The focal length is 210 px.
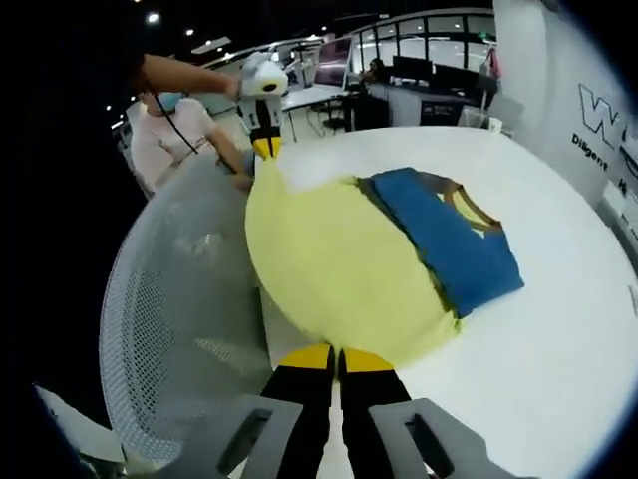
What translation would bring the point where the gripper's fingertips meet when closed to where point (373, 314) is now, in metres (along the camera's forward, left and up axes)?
(0.107, -0.038, -0.020)

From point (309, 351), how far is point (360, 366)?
0.028m

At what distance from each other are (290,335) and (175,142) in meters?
0.895

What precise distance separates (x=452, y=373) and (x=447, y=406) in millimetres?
39

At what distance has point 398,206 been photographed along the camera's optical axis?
1.149 ft

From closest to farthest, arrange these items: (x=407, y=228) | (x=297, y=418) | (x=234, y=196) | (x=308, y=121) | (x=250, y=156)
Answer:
(x=297, y=418) < (x=407, y=228) < (x=234, y=196) < (x=250, y=156) < (x=308, y=121)

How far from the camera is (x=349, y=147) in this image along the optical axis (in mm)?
549

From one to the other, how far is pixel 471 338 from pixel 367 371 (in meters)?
0.200

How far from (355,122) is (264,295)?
338.6 centimetres

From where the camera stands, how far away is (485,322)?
20.5 cm

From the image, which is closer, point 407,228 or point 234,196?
point 407,228

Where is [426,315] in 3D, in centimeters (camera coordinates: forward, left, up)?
(22.5, -11.4, -7.9)

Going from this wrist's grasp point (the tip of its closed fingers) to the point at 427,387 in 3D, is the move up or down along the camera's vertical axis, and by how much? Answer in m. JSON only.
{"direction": "down", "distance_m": 0.092}

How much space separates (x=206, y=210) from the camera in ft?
0.923

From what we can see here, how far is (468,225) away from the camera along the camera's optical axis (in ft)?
1.004

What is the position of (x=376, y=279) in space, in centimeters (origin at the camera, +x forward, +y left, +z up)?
(26.4, -5.8, -3.9)

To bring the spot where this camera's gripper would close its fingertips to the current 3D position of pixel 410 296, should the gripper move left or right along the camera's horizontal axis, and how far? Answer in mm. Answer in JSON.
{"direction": "right", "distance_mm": 86}

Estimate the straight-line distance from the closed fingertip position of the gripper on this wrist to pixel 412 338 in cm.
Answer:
12.3

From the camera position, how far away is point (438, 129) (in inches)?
25.79

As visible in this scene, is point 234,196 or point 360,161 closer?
point 234,196

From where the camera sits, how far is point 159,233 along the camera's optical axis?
0.191 m

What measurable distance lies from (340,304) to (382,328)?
5.8 cm

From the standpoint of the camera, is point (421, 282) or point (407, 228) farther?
point (407, 228)

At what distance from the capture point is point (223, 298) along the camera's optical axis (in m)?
0.238

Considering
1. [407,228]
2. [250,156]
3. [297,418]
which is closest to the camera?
[297,418]

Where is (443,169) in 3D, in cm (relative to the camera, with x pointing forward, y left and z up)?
(44.0, -27.6, 19.8)

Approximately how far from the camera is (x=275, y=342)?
0.744 ft
